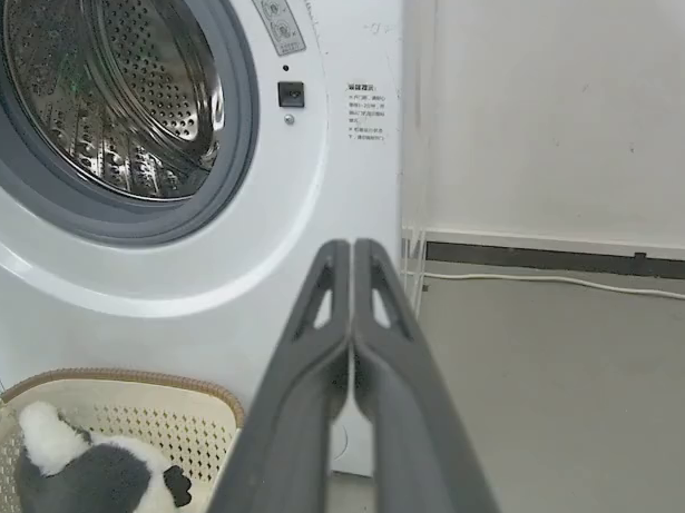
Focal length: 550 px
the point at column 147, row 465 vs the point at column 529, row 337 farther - The point at column 529, row 337
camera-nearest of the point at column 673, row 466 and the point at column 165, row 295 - The point at column 165, row 295
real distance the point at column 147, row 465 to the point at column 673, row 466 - 62.9 cm
